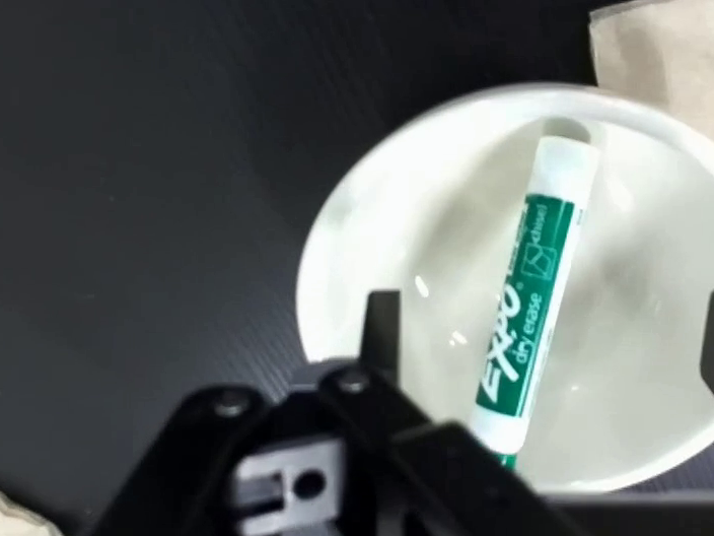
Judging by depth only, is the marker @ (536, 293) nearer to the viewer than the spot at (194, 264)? yes
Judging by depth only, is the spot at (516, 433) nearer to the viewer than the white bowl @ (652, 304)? yes
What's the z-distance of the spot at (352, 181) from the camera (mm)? That's 178 mm.
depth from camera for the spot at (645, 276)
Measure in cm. Maybe 23.2 cm.
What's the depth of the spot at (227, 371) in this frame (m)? Around 0.296 m.
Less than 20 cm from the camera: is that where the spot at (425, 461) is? yes
